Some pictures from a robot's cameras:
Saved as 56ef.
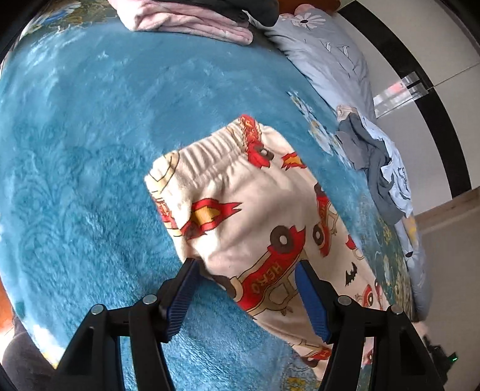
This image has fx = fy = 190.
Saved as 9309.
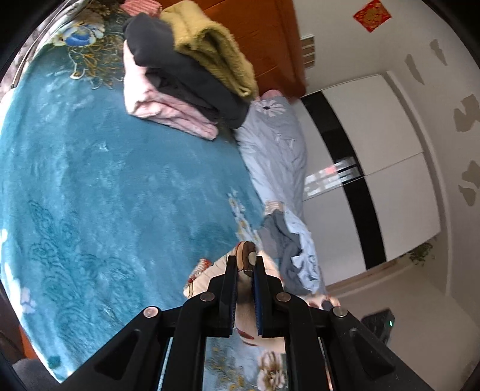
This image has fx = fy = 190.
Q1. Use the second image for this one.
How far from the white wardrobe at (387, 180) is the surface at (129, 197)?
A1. 85.4 in

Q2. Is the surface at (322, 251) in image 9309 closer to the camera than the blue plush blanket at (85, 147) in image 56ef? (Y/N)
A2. N

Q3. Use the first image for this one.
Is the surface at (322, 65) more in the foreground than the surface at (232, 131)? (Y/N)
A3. N

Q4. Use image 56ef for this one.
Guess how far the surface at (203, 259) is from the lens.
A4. 4.4 in

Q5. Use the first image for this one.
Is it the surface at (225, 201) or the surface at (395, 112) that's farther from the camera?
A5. the surface at (395, 112)

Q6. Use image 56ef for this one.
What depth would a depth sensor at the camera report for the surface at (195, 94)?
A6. 7.2 in

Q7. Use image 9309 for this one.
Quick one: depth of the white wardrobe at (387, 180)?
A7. 59.6 in

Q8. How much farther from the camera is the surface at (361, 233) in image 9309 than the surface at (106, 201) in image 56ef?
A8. 62.6 in

